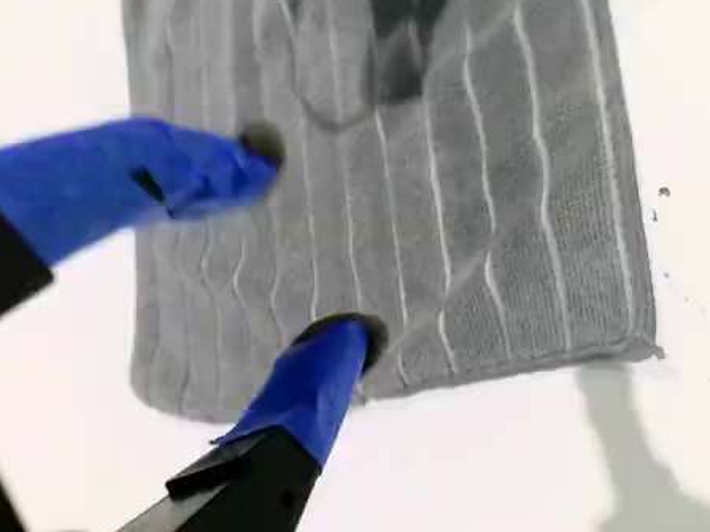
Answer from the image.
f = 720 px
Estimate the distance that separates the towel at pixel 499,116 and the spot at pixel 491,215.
3.8 centimetres
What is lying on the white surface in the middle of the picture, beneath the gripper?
It is a grey cloth with pale stripes.
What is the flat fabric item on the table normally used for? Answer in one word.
Wiping
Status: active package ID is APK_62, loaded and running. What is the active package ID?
The active package ID is APK_62.
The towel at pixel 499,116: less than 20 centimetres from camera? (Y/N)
N
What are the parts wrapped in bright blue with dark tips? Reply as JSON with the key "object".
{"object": "gripper fingers"}
